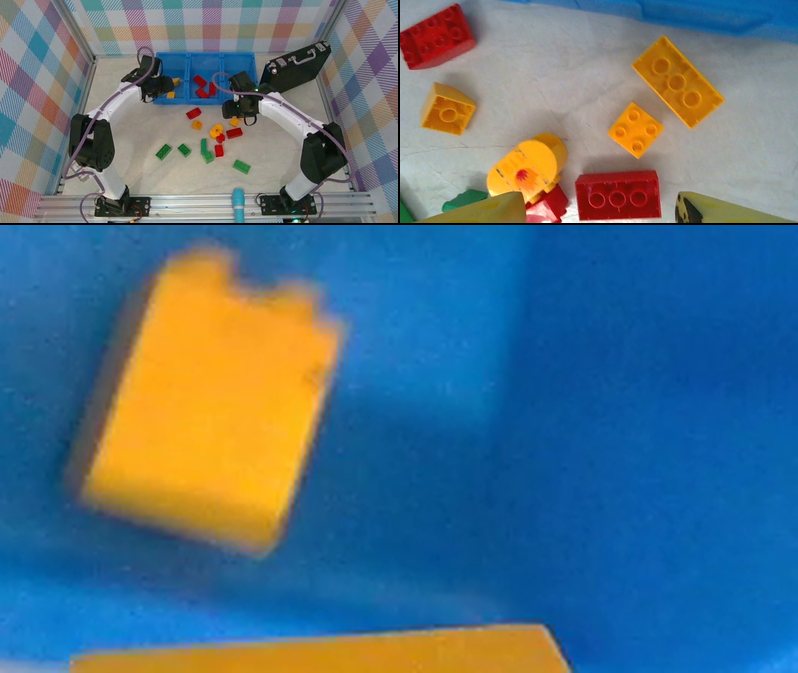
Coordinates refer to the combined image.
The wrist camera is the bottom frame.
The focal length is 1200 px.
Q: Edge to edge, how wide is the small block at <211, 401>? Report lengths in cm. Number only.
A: 3.2
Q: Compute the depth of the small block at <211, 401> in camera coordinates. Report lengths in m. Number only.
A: 0.187
